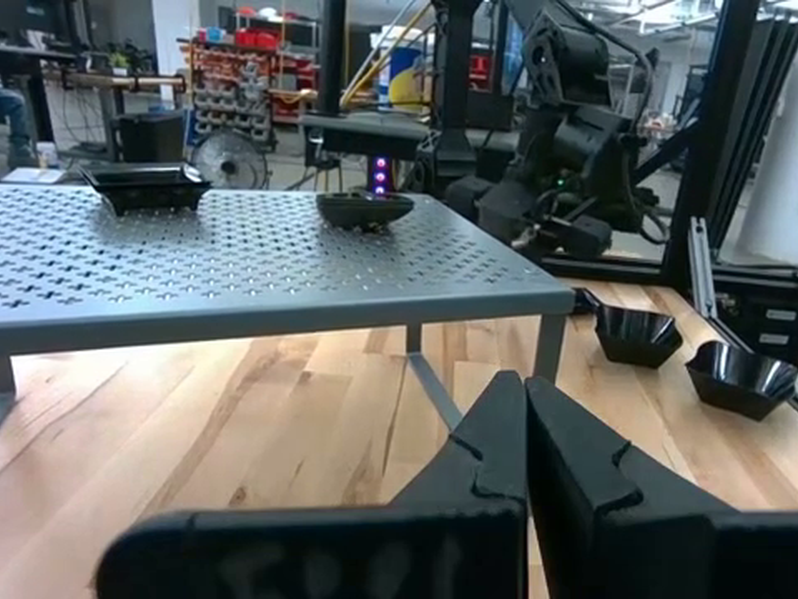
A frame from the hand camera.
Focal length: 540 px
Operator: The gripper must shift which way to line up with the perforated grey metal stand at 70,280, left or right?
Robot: I'm going with left.
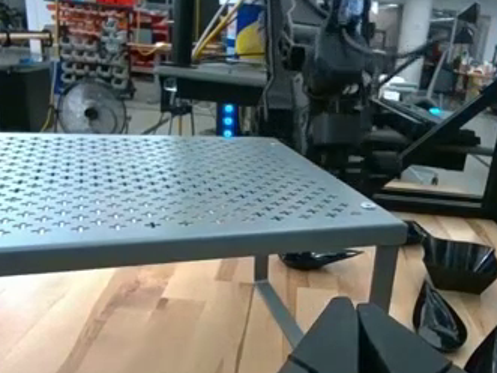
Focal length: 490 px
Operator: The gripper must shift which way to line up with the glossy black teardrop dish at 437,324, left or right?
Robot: I'm going with right.
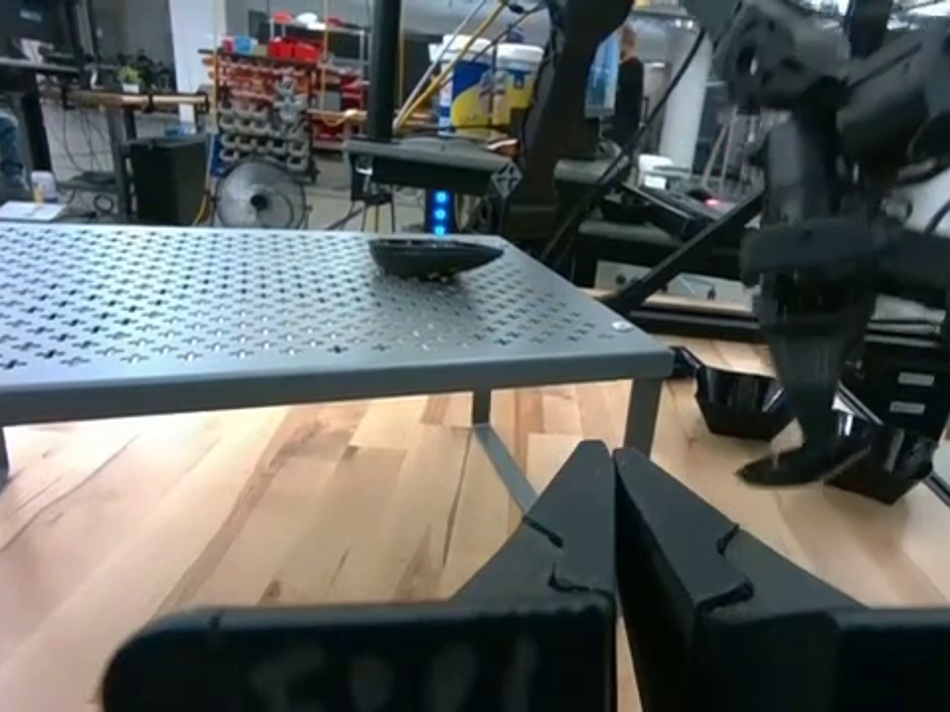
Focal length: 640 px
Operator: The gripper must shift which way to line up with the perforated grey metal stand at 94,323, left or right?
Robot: I'm going with left.
